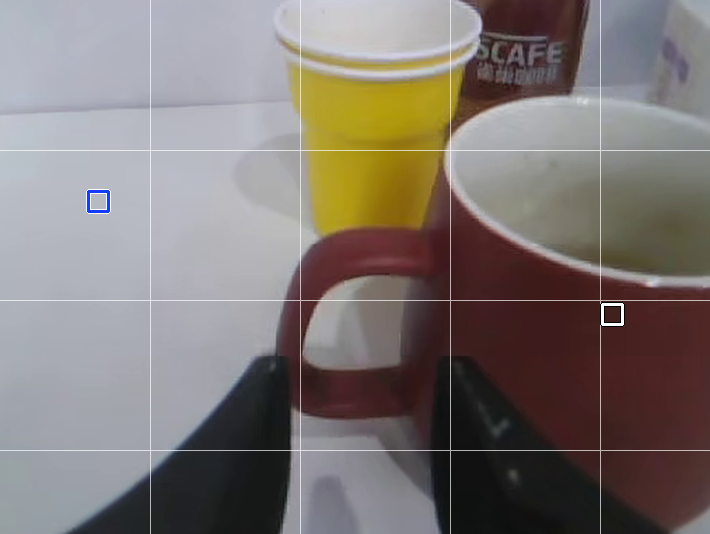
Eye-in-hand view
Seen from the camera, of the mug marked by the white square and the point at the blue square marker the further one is the point at the blue square marker.
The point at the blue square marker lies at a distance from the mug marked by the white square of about 0.230 meters.
